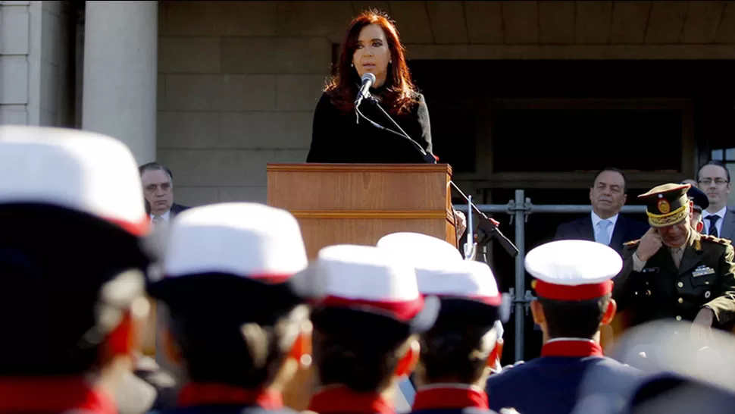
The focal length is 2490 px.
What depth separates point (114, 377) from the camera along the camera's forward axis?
4016 mm

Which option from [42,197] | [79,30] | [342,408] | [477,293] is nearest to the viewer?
[42,197]

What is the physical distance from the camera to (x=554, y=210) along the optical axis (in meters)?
16.5

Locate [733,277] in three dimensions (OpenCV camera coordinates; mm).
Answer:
(1836, 352, 12508)

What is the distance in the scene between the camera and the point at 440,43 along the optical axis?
23016 millimetres

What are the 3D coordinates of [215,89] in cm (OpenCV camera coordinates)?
(-138, -107, 2264)

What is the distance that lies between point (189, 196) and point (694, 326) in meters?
10.9

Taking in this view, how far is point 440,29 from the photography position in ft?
75.1

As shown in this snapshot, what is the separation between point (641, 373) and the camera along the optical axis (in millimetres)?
6309

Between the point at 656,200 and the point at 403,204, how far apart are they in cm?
287

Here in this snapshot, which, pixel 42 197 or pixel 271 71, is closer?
pixel 42 197

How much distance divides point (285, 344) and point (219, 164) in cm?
1805

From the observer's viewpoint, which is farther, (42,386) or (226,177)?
(226,177)

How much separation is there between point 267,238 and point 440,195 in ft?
17.5

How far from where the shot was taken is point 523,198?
54.1ft

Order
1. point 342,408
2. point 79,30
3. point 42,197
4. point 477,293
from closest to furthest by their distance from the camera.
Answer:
point 42,197
point 342,408
point 477,293
point 79,30

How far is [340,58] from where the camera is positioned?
1179 centimetres

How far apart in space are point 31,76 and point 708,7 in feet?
20.0

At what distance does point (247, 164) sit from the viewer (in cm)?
2245

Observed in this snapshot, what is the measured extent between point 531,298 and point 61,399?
12.4 metres

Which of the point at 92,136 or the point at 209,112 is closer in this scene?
the point at 92,136

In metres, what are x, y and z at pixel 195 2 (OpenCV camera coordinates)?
(-1.57, -1.86, 22.75)

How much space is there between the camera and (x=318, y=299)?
475 cm
